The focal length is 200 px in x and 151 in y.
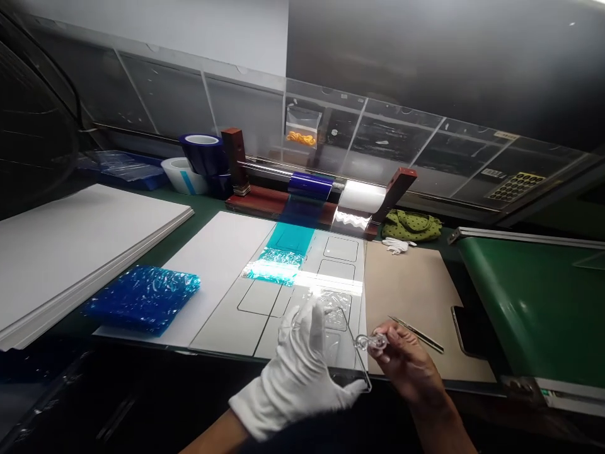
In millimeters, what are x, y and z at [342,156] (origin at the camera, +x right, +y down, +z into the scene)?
(137, -321, 656)

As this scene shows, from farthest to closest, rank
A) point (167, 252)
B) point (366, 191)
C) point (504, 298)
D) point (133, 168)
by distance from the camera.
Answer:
point (133, 168) → point (167, 252) → point (366, 191) → point (504, 298)

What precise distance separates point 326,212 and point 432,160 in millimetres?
413

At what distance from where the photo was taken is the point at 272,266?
1.950ft

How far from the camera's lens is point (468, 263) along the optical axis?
1.602 feet

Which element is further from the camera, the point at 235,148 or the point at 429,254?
the point at 429,254

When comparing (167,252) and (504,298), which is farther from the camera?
(167,252)

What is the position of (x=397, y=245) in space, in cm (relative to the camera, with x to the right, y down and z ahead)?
(35.3, 9.2, 68.5)

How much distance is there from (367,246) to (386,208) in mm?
197

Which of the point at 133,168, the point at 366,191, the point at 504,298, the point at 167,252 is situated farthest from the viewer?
the point at 133,168

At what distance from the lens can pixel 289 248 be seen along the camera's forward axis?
648 millimetres

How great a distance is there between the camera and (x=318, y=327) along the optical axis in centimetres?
23.5

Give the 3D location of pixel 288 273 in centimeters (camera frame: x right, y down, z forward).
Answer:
(-3.7, 18.1, 58.5)

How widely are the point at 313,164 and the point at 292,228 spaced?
1.051 feet

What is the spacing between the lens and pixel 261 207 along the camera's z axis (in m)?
0.725

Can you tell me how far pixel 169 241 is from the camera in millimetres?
694

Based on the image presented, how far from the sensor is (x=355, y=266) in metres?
0.625

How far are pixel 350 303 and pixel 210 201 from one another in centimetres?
67.7

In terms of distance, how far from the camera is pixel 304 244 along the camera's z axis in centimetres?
65.5

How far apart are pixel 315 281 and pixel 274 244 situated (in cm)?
21.0

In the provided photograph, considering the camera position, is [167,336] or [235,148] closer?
[167,336]

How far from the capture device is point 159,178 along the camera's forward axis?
83.4 centimetres

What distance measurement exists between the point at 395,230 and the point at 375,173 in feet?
0.987
